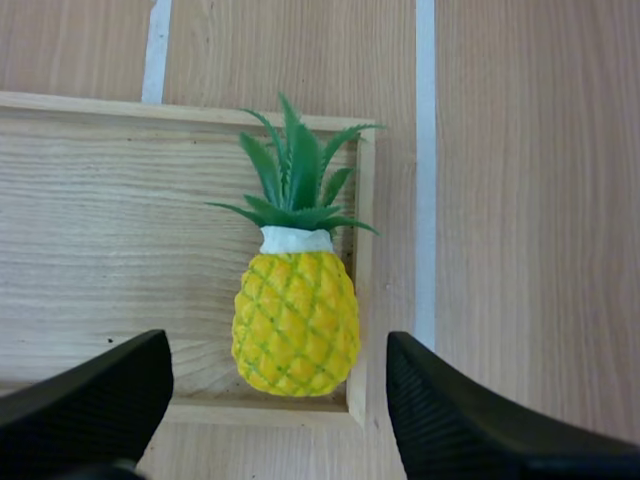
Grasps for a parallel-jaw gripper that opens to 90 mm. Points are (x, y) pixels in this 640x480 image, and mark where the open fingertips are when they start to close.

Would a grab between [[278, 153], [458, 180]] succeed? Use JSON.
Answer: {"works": false, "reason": "off_balance"}

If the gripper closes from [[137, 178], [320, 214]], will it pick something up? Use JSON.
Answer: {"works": false, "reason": "finger_hits_object"}

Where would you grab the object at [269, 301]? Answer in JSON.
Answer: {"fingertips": [[218, 290], [394, 239]]}

